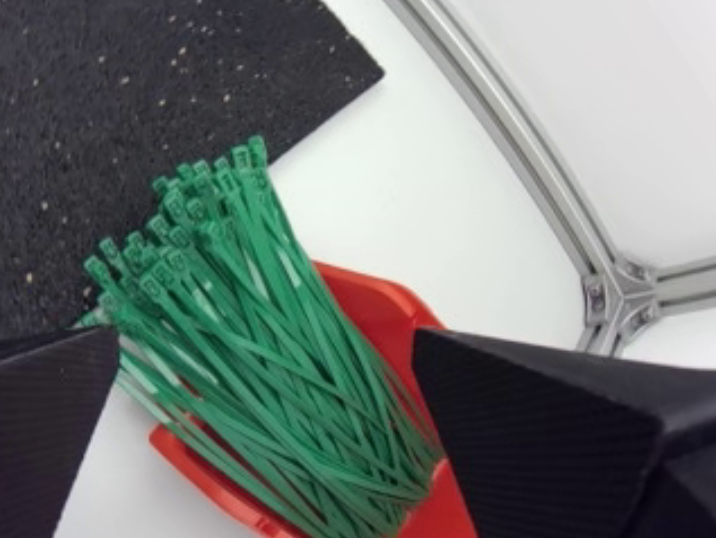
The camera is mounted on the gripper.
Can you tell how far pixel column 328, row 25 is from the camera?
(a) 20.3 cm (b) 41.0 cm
b
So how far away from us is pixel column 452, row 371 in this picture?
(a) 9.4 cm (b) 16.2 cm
a
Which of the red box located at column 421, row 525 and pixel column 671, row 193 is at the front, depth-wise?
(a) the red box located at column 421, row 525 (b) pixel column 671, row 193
a
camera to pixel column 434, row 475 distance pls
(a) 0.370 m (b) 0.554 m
a
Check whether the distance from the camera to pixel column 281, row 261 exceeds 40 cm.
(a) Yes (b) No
b
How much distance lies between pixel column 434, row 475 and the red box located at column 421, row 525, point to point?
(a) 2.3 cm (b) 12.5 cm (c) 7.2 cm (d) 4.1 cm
d
